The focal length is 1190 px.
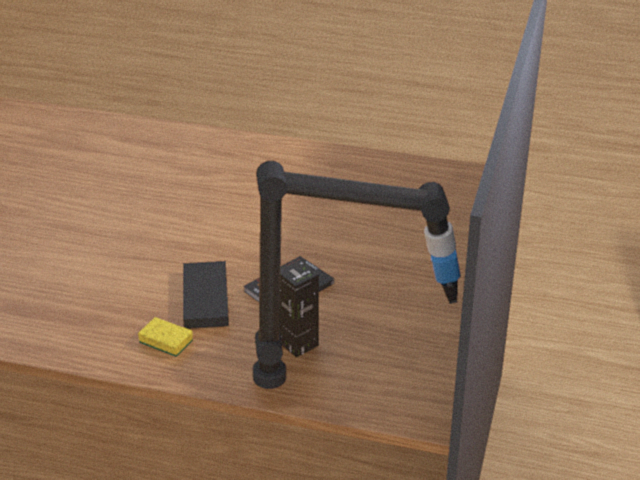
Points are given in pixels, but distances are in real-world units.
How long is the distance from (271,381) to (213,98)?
9.247 feet

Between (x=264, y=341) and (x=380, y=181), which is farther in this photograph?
(x=380, y=181)

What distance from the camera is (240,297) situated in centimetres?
279.4

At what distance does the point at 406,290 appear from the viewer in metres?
2.817

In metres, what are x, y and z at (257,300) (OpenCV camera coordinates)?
(-0.147, 0.142, 2.783)

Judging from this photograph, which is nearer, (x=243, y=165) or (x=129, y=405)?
(x=243, y=165)

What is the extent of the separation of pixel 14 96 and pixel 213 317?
2.831 metres

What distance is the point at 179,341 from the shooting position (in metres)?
2.620

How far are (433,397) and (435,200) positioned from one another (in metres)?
0.474

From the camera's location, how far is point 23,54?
5502 millimetres

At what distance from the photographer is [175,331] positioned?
2648 mm

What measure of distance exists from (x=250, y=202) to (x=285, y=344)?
1.964 feet

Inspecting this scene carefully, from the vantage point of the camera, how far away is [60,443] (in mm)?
3462

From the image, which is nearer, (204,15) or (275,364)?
(275,364)

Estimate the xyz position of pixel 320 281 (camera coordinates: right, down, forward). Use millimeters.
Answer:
(1, 99, 2818)

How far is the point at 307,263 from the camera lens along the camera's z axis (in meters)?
2.877

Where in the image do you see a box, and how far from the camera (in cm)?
(205, 295), 275.2 cm

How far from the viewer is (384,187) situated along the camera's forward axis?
2.287 m
